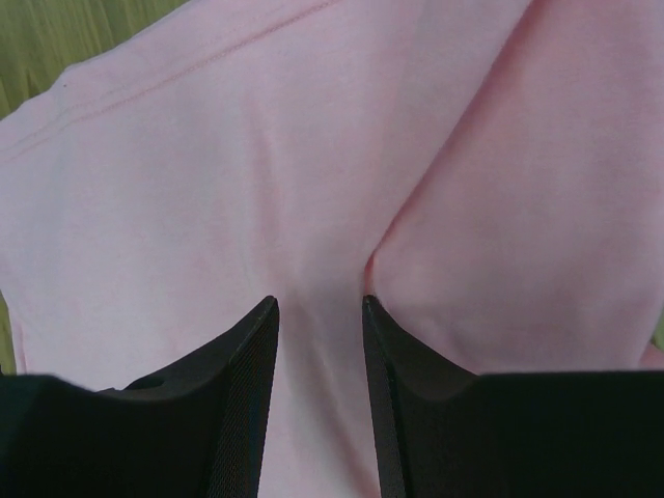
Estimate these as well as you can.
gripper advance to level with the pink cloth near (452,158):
2.7cm
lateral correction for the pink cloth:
right
